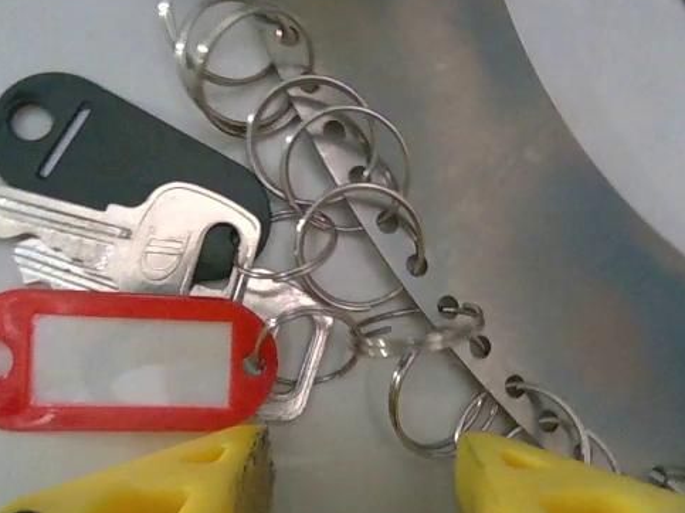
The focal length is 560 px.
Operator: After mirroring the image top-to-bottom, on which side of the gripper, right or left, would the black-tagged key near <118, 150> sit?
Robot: Left
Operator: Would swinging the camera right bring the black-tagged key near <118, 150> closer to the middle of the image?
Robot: No
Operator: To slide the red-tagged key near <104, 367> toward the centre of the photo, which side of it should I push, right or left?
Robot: Left
